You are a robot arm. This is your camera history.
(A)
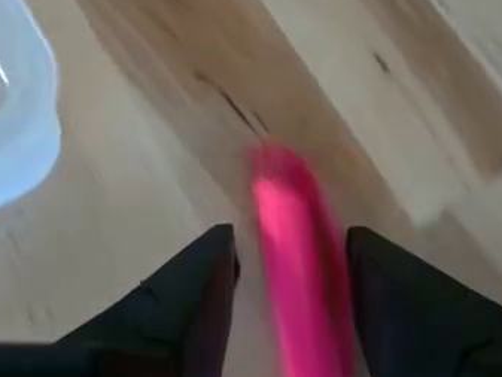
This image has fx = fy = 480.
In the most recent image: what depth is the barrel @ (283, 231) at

Approximately 3.8 in.

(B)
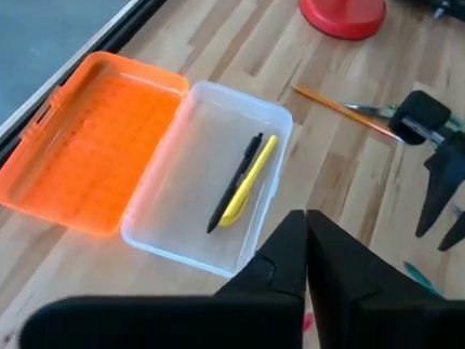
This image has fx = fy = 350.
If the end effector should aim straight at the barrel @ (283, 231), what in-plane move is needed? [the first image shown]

Move the gripper 0.1 in to the left and 0.4 in up.

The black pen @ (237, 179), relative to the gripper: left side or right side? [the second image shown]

Confirmed: left.

